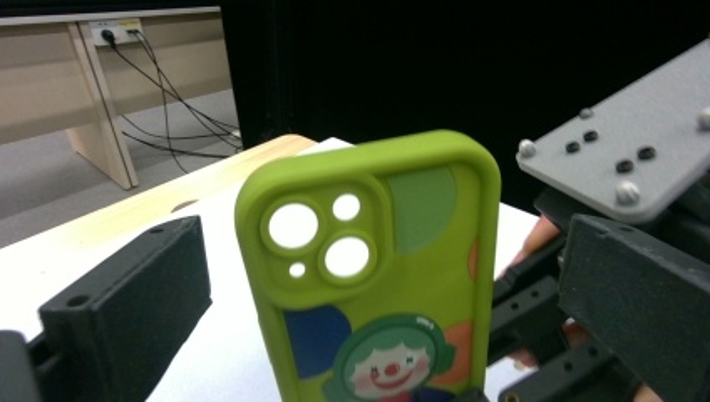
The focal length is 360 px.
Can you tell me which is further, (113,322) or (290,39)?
(290,39)

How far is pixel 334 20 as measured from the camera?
118.2cm

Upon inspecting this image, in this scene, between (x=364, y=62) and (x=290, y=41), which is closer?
(x=364, y=62)

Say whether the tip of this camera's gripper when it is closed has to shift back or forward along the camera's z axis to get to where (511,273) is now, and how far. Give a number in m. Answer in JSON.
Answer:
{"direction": "forward", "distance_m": 0.059}

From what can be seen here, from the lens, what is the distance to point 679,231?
10.7cm

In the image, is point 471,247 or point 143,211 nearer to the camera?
point 471,247

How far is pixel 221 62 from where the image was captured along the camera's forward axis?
1714 millimetres

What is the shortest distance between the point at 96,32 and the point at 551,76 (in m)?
1.46

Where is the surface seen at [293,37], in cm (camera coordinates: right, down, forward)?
(-21.5, -58.5, 129.4)

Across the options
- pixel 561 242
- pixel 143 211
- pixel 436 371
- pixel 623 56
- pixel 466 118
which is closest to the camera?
pixel 436 371

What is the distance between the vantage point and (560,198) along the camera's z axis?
129 mm

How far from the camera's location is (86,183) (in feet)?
5.37

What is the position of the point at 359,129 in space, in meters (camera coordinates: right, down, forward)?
(0.019, -0.259, 1.317)

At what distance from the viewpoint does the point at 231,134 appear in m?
2.06

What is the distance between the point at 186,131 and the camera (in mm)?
2055

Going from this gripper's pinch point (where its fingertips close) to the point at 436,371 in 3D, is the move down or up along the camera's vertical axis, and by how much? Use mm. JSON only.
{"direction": "down", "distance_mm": 53}

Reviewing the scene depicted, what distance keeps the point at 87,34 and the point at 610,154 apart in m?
1.62

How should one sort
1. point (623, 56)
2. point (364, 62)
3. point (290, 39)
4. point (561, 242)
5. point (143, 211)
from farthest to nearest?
point (290, 39) → point (364, 62) → point (623, 56) → point (143, 211) → point (561, 242)

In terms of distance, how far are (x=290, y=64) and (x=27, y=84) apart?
0.88 meters

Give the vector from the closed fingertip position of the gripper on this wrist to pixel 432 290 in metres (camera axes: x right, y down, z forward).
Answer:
(0.015, 0.021, 0.000)

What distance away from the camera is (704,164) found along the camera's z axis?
0.10 metres

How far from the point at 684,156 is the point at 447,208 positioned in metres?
0.07

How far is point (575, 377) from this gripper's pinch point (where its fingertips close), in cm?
8.8

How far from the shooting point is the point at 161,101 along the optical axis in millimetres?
1566

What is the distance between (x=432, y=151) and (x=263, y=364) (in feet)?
0.77

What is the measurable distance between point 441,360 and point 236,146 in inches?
78.01

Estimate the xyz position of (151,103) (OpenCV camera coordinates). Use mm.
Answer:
(-863, -420, 1540)
